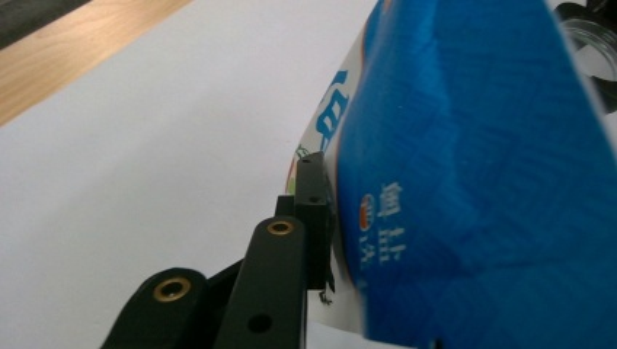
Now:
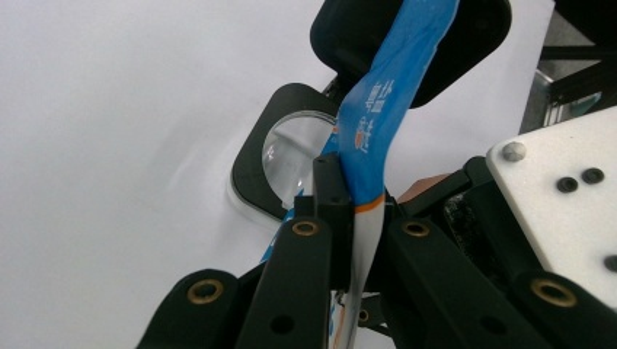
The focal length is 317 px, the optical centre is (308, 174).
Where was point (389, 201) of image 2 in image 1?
on the gripper
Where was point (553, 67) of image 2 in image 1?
out of view
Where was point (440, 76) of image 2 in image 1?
out of view
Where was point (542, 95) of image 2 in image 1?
out of view
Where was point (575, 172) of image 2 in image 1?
out of view
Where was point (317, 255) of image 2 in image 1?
on the gripper
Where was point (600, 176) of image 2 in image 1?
out of view
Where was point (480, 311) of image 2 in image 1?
on the gripper
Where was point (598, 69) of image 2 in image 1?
out of view
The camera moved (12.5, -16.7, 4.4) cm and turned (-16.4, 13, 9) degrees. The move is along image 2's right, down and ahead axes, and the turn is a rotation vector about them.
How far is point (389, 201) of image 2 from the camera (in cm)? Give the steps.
In image 1: it moves with the camera, so can't triangulate
Estimated depth ≈ 8.9 cm
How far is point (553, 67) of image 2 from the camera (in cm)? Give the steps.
In image 1: out of view, so can't triangulate
Estimated depth ≈ 135.4 cm
